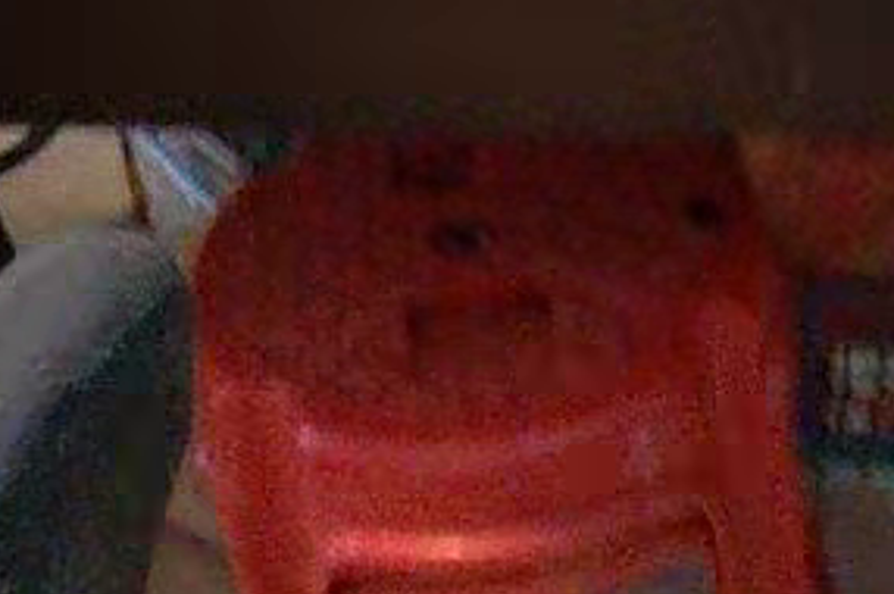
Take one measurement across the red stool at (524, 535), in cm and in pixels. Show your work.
Actual size ≈ 28.0 cm
Endpoints: (234, 583), (805, 490)
Apparent size = √((805 - 234)² + (583 - 490)²) = 579 px
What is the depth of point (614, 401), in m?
0.545
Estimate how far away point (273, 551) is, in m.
0.590
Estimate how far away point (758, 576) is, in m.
0.626
